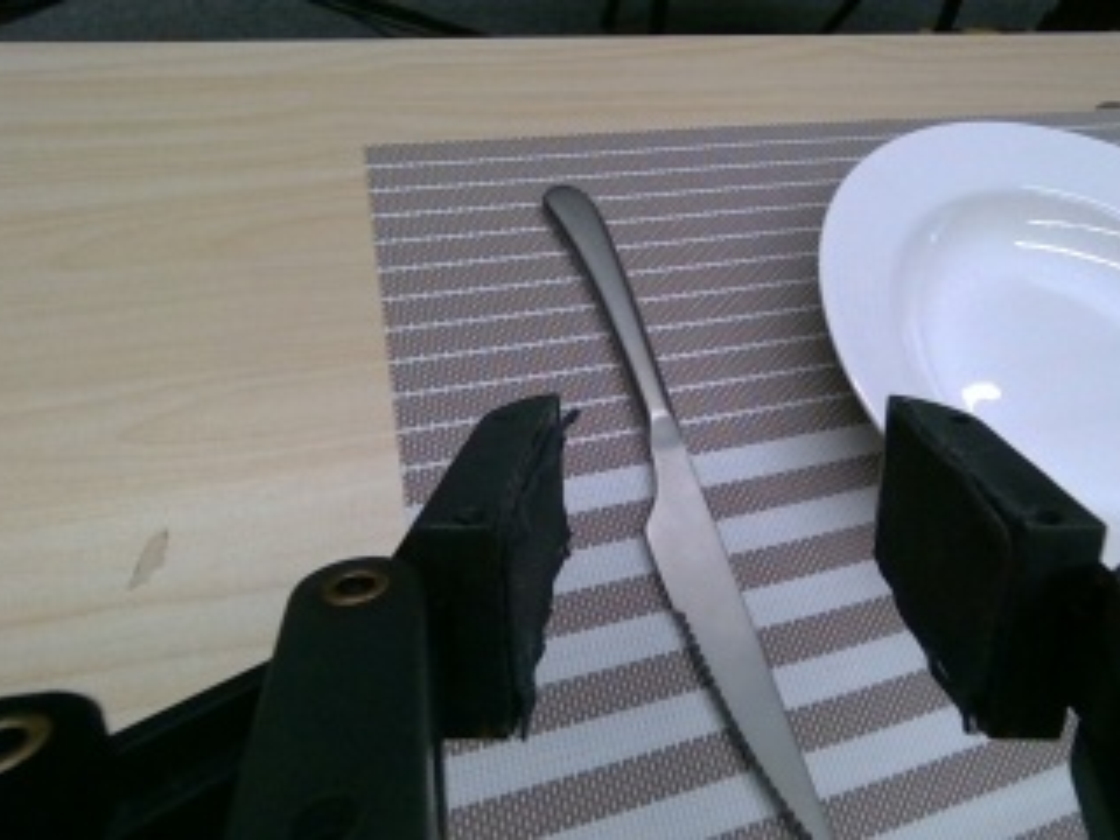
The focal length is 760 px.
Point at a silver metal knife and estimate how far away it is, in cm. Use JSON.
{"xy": [691, 554], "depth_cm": 21.9}
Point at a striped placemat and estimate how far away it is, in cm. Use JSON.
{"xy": [628, 768], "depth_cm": 18.8}
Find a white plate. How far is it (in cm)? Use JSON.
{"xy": [1062, 292], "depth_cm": 29.7}
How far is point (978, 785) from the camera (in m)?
0.200
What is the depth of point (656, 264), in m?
0.278
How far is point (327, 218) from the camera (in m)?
0.263
